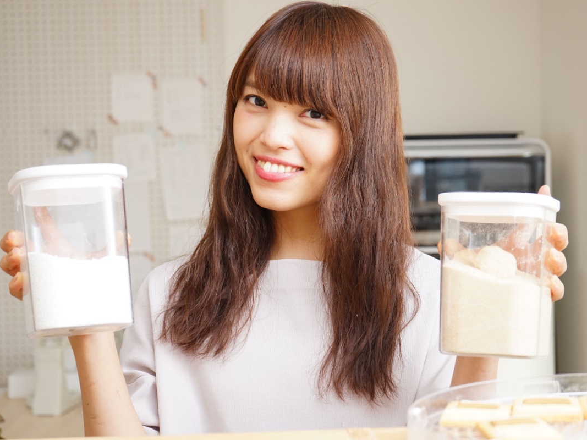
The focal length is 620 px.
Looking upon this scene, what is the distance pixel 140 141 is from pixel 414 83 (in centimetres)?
122

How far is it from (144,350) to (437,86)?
2.02m

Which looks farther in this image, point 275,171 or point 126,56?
point 126,56

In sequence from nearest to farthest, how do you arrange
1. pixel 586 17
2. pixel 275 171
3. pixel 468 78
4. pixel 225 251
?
pixel 275 171
pixel 225 251
pixel 586 17
pixel 468 78

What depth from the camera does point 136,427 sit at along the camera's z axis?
804mm

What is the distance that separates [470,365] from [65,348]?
186cm

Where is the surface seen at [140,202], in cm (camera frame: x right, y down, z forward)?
(-67, -8, 272)

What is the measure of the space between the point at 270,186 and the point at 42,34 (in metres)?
2.22

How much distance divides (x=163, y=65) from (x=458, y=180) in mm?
1354

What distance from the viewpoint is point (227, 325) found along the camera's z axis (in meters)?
0.99

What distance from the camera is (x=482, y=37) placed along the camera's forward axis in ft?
8.71

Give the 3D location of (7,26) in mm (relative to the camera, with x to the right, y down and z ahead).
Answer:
(-1240, -838, 2693)

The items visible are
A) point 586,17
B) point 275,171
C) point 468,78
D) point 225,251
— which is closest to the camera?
point 275,171

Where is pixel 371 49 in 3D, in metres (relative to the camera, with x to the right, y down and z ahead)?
(0.12, -0.26, 0.93)

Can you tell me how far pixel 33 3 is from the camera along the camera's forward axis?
8.84ft

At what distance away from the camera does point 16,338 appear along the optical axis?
2632 mm

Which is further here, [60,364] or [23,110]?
[23,110]

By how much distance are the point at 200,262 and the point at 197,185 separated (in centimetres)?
169

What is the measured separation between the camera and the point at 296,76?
2.89 feet

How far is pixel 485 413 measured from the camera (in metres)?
0.47

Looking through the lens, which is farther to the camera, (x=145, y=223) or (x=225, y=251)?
(x=145, y=223)

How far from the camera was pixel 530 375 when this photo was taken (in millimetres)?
2193

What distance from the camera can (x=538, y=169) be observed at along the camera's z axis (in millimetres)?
2223
